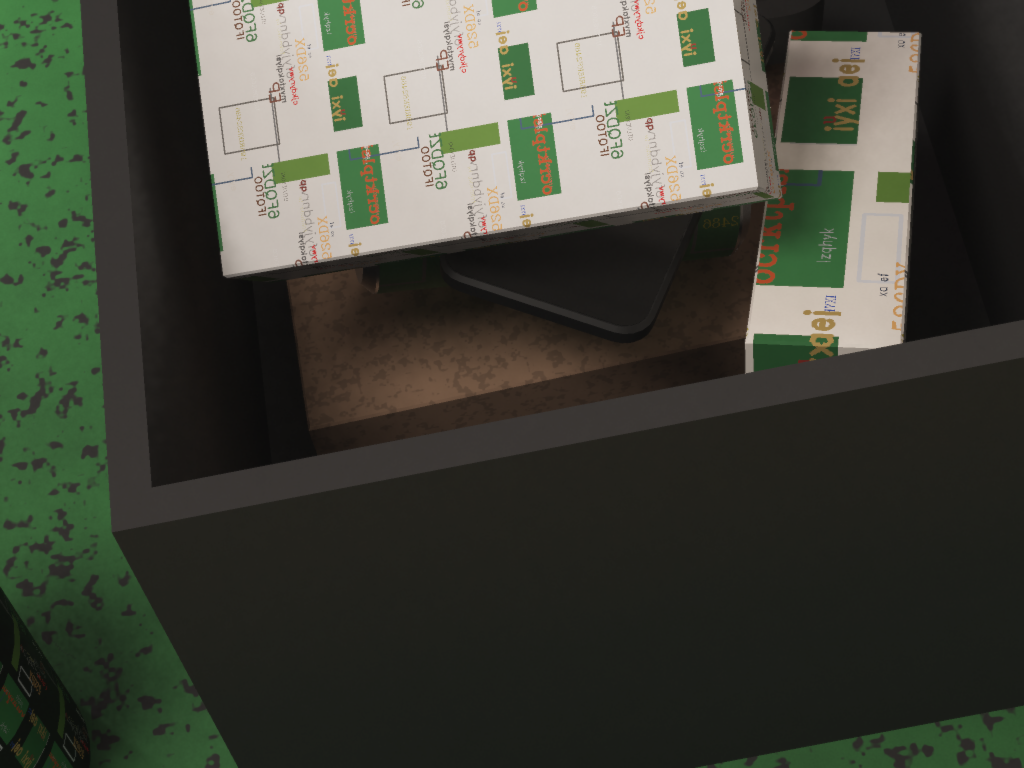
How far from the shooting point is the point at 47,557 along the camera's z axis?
87.3 centimetres

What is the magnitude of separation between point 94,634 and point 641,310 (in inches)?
10.06

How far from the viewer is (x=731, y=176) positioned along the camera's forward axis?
0.679 meters

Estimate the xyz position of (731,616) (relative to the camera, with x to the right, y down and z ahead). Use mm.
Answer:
(67, 71, 707)

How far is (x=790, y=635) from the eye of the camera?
0.723 meters

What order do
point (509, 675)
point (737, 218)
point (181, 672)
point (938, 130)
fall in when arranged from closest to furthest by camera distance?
1. point (509, 675)
2. point (737, 218)
3. point (181, 672)
4. point (938, 130)

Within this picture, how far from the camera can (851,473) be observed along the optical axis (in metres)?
0.647

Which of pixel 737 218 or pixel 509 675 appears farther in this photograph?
pixel 737 218

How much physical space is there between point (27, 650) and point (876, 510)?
283 mm

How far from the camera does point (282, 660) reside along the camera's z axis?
27.07 inches

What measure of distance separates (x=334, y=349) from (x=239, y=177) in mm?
111

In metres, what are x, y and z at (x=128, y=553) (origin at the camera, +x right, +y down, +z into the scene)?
(-0.103, 0.046, 0.625)

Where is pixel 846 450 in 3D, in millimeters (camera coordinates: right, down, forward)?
(92, 18, 636)

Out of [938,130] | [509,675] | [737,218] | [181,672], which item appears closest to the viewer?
[509,675]

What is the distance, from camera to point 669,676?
2.409 feet

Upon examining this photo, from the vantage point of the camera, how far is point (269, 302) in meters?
0.922

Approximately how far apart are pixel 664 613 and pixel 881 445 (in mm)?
98

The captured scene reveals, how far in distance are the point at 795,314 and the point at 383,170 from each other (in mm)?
134

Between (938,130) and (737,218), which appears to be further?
(938,130)

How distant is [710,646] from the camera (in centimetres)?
72.1

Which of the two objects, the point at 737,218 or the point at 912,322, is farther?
the point at 912,322

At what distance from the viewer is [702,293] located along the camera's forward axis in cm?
81.7

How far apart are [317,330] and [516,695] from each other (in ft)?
0.554
